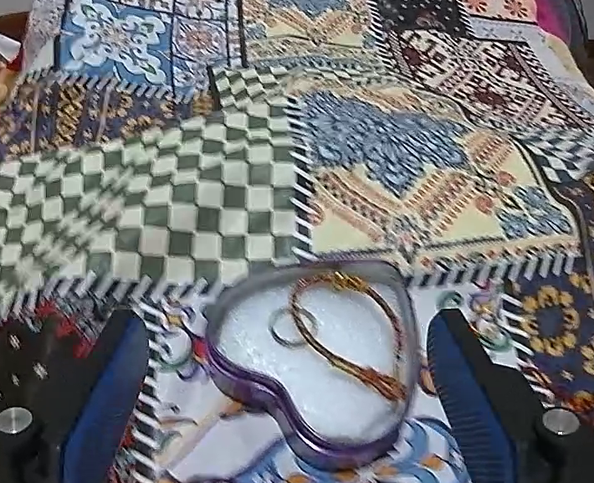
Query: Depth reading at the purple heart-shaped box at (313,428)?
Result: 0.207 m.
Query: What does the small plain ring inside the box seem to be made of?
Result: Metal
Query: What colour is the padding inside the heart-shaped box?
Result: White
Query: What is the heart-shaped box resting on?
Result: A patchwork-patterned cloth
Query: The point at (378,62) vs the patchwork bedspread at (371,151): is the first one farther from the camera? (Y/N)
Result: Y.
